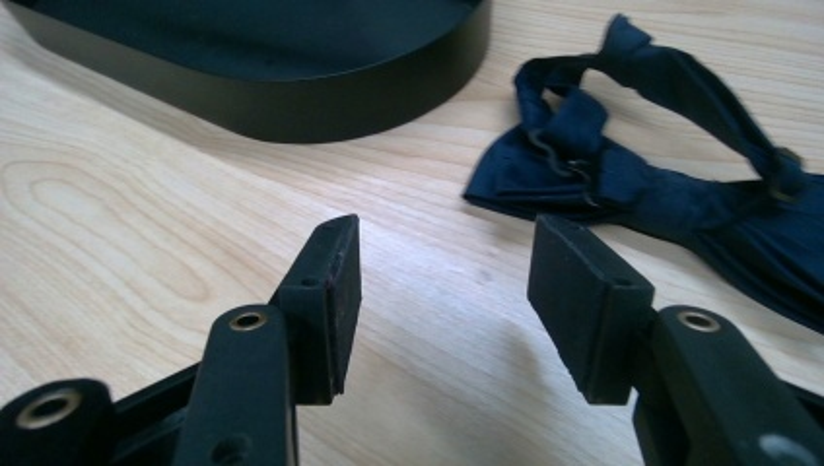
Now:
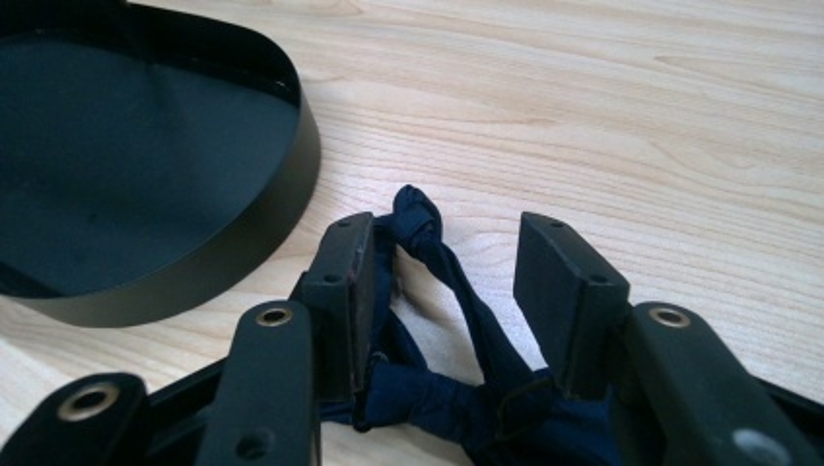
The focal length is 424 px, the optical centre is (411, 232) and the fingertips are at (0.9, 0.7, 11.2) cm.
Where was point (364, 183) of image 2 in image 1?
[535, 51]
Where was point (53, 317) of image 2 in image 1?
[238, 133]
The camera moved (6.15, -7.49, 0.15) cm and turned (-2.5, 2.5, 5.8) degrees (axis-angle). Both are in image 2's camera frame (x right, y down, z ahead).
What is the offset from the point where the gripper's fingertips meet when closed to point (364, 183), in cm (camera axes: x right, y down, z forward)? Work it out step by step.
In image 1: (535, 51)
Lens distortion: small
Corrected for the turn = (535, 51) rotated by (2.5, -2.5, -5.8) degrees = (498, 20)
Disparity in y = 20 − 183 = -163 px
Pixels from centre = 20 − 232 = -212 px
Depth = (focal length × move down − pixels from centre × move ahead) ÷ disparity = (424 × (-7.49) − (-212) × 0.15) ÷ (-163) = (-3175.76 − (-31.8)) ÷ (-163) = -3143.96 ÷ (-163) = 19.3 cm
Right of the camera = (x − centre x) × depth ÷ focal length = (364 − 411) × 19.3 ÷ 424 = -2.1 cm
Down from the camera = (y − centre y) × depth ÷ focal length = (183 − 232) × 19.3 ÷ 424 = -2.2 cm
From the fingertips = (right, down, depth) − fingertips = (-2.1, -2.2, 19.3) − (0.9, 0.7, 11.2) = (-3.0, -2.9, 8.1) cm
Between the fingers? no
